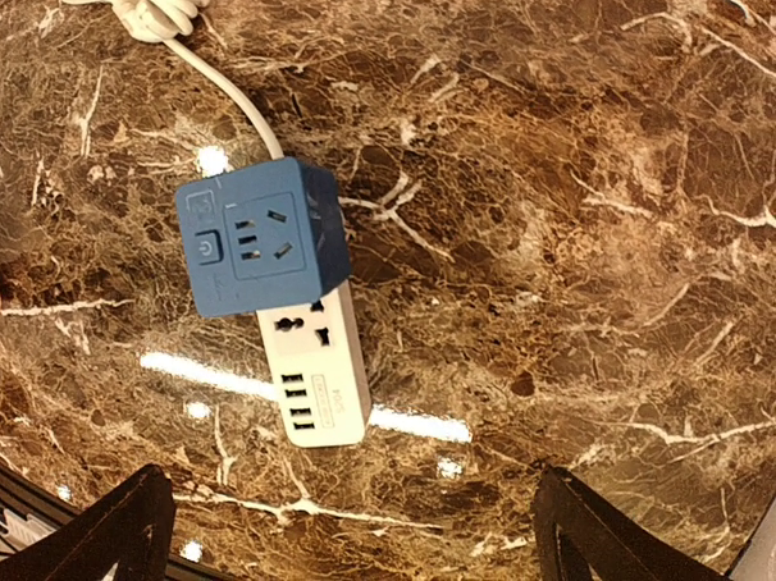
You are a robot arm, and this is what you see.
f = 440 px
(1) Want the blue cube socket closer to the image centre? Push it from which side, left or right?
Solution: left
(2) In OpenGL-style texture coordinates with v = 0 at the bottom of the image, which has the smaller v, the blue cube socket or the white power strip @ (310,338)?
Solution: the white power strip
(3) Would shoving the blue cube socket rightward bring it closer to the middle of the picture?
Solution: yes
